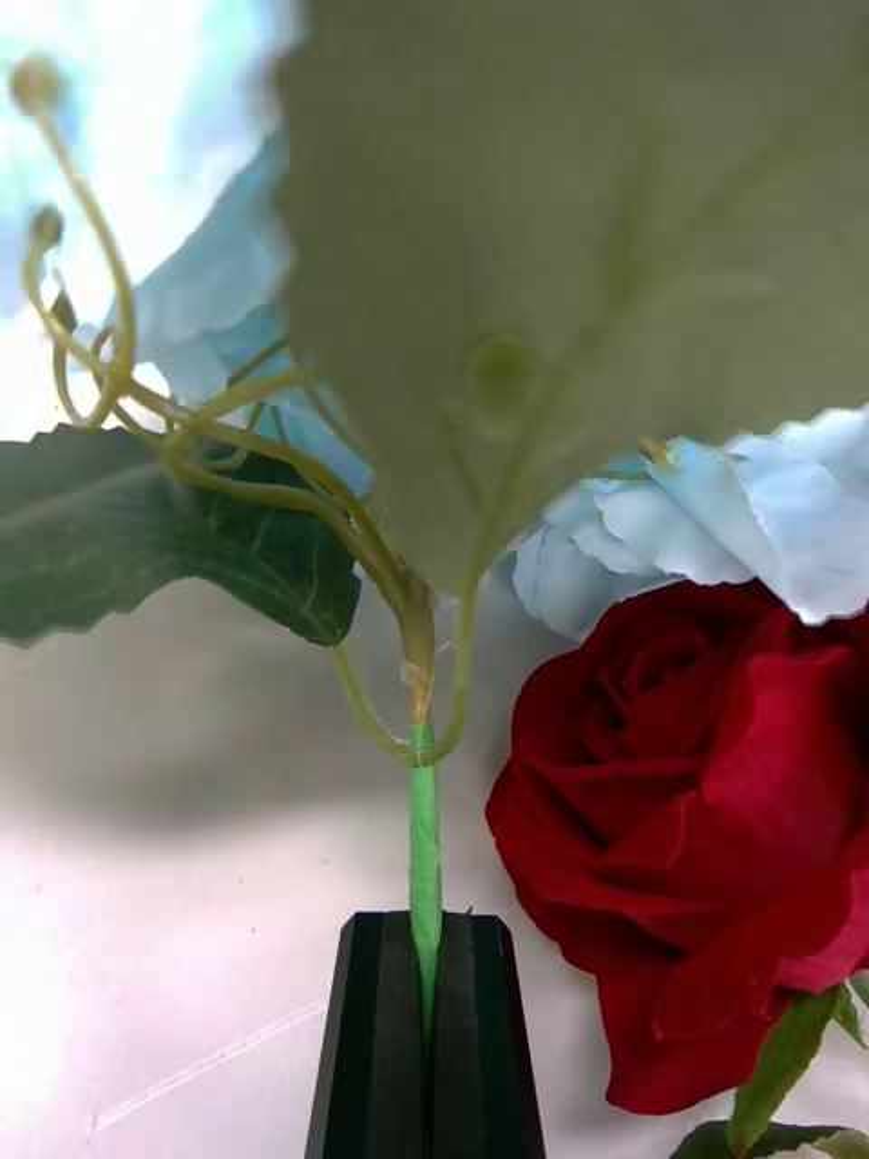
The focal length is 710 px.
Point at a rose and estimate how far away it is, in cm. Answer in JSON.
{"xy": [697, 810], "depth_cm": 9.1}
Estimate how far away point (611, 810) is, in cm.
10.9
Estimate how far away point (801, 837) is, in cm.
9.2
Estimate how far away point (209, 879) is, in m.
0.128
